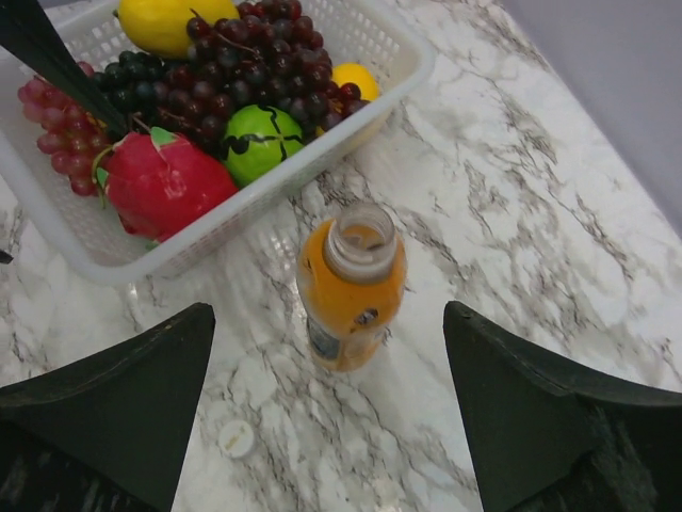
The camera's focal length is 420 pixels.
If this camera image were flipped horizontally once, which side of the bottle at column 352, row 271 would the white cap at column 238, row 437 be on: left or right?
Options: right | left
right
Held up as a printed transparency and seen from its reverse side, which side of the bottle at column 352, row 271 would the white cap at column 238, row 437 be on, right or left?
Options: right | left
right
